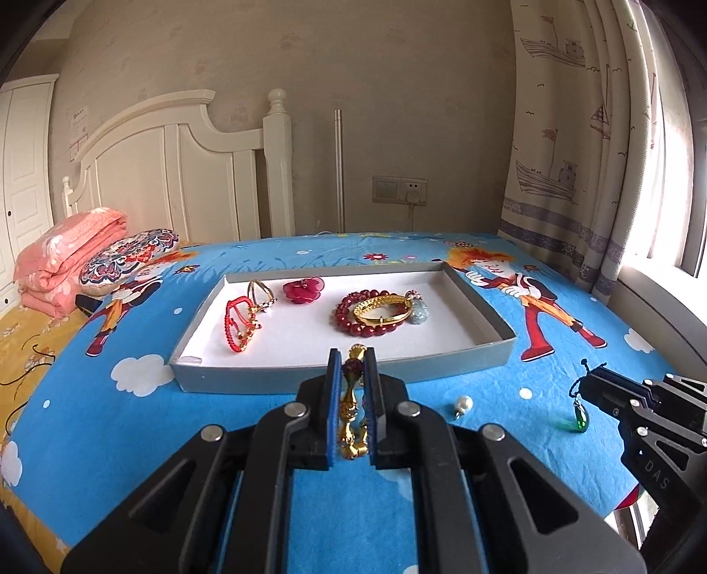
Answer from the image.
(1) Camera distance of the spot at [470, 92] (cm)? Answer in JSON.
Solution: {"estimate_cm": 64.2}
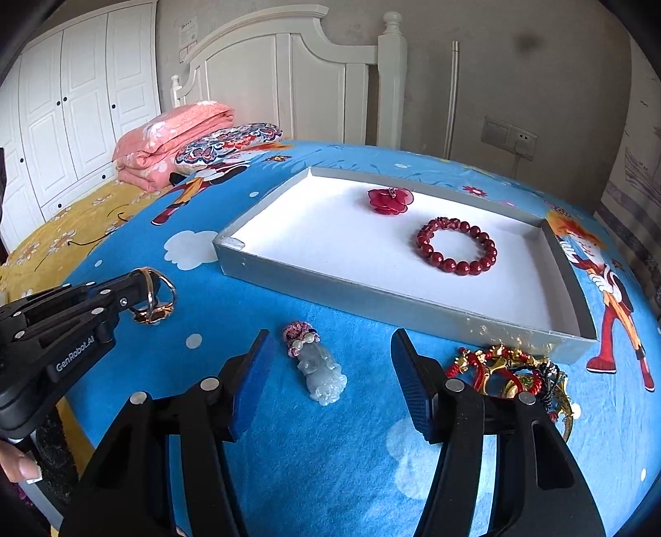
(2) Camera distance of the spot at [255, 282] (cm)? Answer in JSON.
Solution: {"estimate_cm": 18.3}
